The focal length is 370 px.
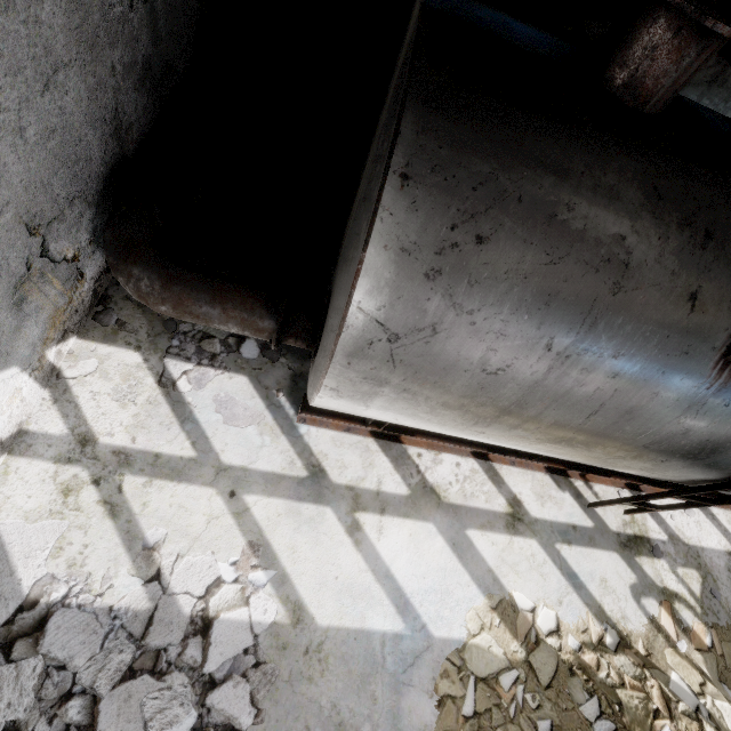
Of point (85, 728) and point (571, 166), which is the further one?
point (85, 728)

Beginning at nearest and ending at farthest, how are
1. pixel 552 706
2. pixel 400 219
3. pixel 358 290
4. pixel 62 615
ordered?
pixel 400 219 → pixel 358 290 → pixel 62 615 → pixel 552 706

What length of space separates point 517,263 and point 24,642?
16.1 feet

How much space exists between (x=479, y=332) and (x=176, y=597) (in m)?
3.72

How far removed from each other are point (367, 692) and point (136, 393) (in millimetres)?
3994

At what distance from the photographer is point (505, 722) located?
3.74m

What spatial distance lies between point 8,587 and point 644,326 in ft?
18.1

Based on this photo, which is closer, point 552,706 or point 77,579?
point 77,579

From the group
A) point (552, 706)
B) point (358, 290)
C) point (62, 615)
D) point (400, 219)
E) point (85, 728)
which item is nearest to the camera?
point (400, 219)

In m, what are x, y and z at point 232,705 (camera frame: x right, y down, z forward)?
(-1.20, 3.06, 3.29)

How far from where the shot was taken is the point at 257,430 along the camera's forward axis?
4.44m

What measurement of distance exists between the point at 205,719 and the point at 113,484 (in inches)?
90.1

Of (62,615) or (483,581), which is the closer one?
(62,615)

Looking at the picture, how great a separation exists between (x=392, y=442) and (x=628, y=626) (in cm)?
378

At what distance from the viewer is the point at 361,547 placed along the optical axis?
13.7 ft

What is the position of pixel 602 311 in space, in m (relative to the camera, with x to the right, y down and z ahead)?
(1.51, -0.35, 2.33)

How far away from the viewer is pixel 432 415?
118 inches

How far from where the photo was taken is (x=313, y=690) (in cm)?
350

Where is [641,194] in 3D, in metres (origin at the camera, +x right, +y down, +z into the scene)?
(1.67, -1.03, 2.21)

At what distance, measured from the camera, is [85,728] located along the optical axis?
9.62ft

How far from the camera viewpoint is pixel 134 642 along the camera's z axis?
3.28 metres

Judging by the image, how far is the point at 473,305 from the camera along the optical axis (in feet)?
7.34

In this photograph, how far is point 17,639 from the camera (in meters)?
3.10
